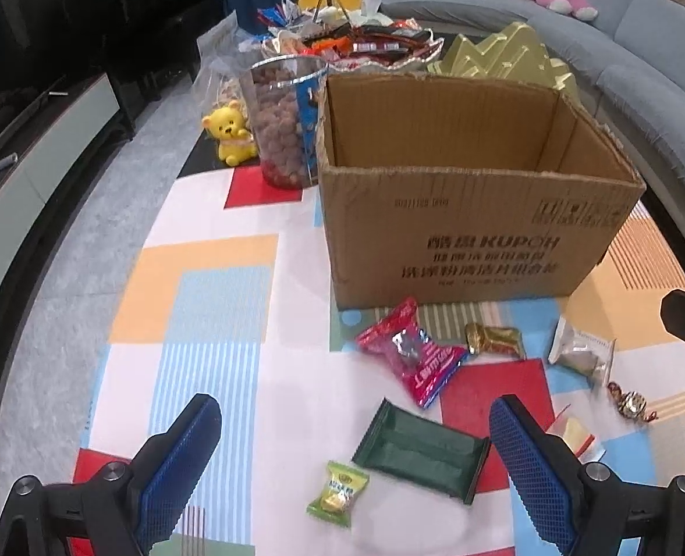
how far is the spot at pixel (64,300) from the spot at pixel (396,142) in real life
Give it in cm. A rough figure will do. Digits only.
111
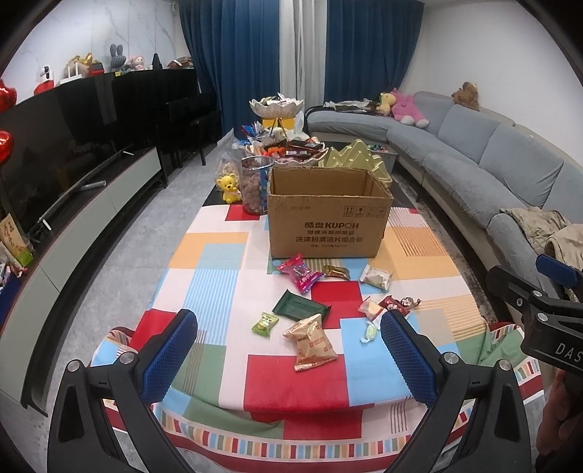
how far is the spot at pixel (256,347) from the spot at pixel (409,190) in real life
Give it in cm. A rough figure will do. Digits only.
175
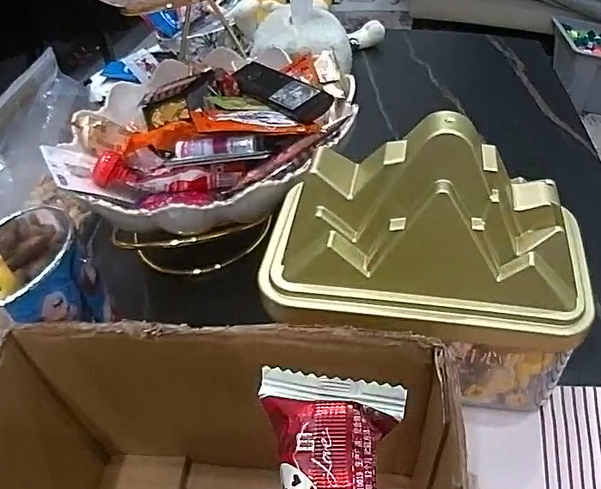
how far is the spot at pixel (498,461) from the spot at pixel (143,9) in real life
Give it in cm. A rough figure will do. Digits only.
48
